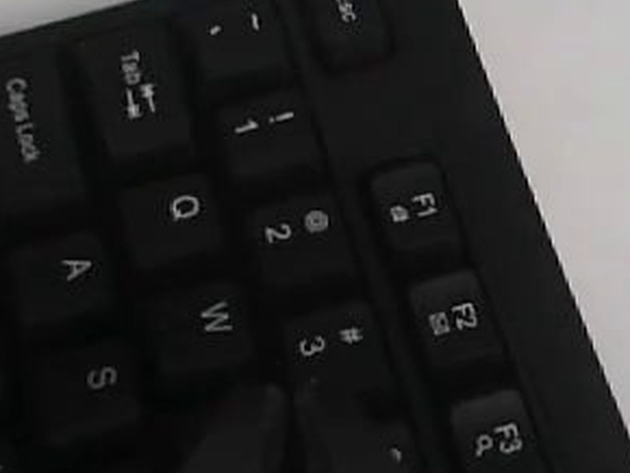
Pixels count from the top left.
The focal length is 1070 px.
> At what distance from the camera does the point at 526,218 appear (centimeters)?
17.3 cm
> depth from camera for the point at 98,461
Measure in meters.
0.159 m
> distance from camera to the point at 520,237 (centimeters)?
17.2 cm
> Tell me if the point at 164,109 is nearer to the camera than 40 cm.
yes
